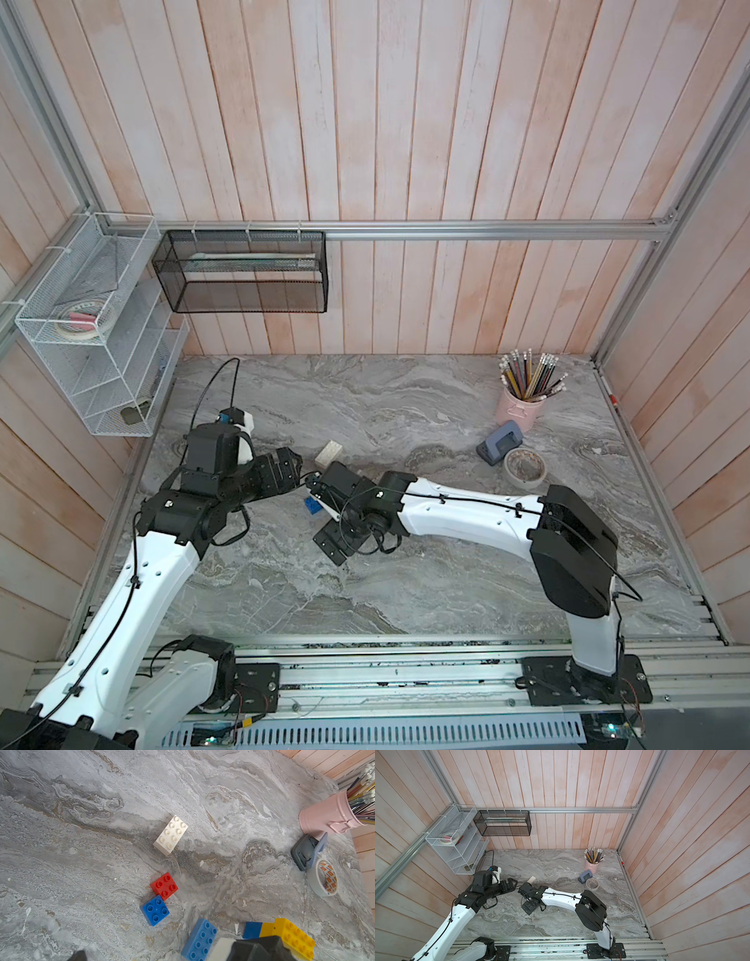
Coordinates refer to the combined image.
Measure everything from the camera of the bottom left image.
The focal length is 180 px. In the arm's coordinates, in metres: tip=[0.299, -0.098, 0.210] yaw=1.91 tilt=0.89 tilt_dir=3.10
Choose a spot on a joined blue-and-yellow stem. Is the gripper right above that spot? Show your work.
Joined blue-and-yellow stem: at (266, 930)
Spot straight below the gripper: (121, 932)
Offset right in the image ≈ 0.220 m
Offset up in the image ≈ 0.001 m
Image right, in the arm's axes = (cos(yaw), sin(yaw)) = (cos(1.91), sin(1.91)) = (-0.333, 0.943)
Image up, in the arm's axes = (-sin(yaw), cos(yaw)) = (-0.943, -0.333)
Move = offset right × image right + offset up × image up = 0.220 × (-0.333, 0.943) + 0.001 × (-0.943, -0.333) = (-0.074, 0.207) m
Target = tip + move = (0.299, -0.098) + (-0.074, 0.207) = (0.225, 0.109) m
Distance to move = √((-0.074)² + 0.207²) = 0.220 m
Lined up (within 0.02 m)? 0.220 ≥ 0.02, so no
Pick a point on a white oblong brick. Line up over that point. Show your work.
White oblong brick: at (170, 835)
Spot straight below the gripper: (121, 932)
Offset right in the image ≈ 0.062 m
Offset up in the image ≈ 0.143 m
Image right, in the arm's axes = (cos(yaw), sin(yaw)) = (cos(1.91), sin(1.91)) = (-0.333, 0.943)
Image up, in the arm's axes = (-sin(yaw), cos(yaw)) = (-0.943, -0.333)
Move = offset right × image right + offset up × image up = 0.062 × (-0.333, 0.943) + 0.143 × (-0.943, -0.333) = (-0.155, 0.011) m
Target = tip + move = (0.299, -0.098) + (-0.155, 0.011) = (0.144, -0.087) m
Distance to move = √((-0.155)² + 0.011²) = 0.155 m
Lined up to begin with (within 0.02 m)? 0.155 ≥ 0.02, so no
